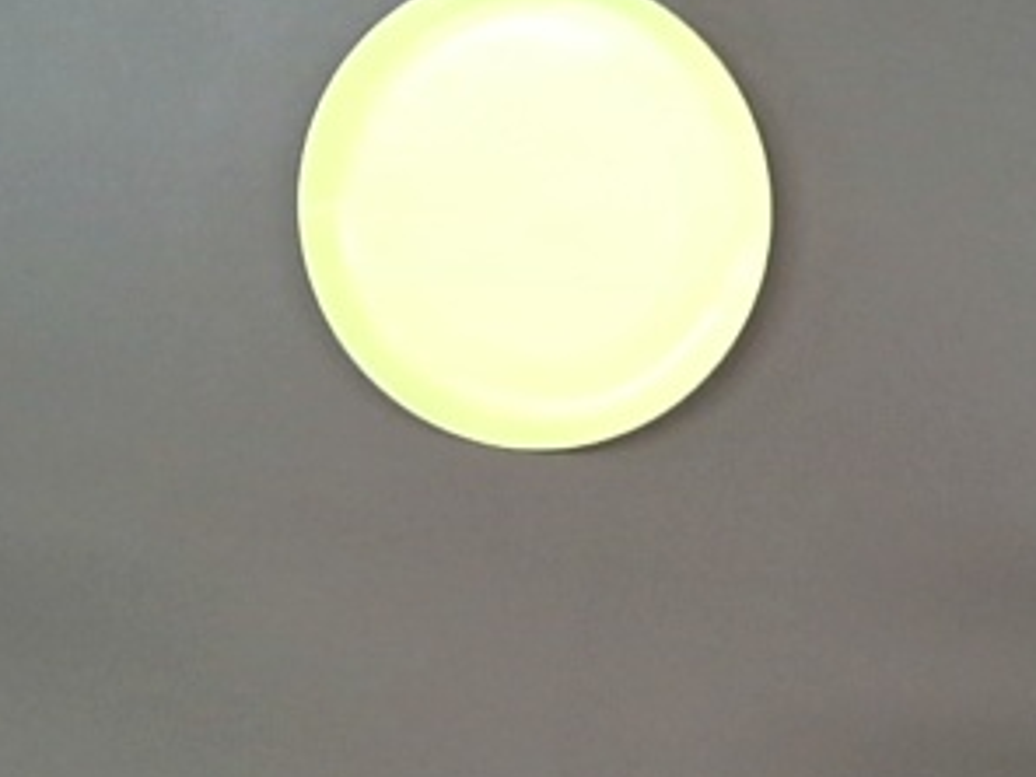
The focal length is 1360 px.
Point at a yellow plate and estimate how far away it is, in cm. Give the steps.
Pixel: (537, 201)
Endpoints: (322, 314), (748, 101)
Apparent size = √((748 − 322)² + (314 − 101)²) = 476 px
True size ≈ 18.8 cm
Depth = focal length × true size / apparent size = 1360 × 18.8 / 476 = 53.7 cm
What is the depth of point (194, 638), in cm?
58.7
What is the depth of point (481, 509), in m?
0.569
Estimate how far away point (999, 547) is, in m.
0.559
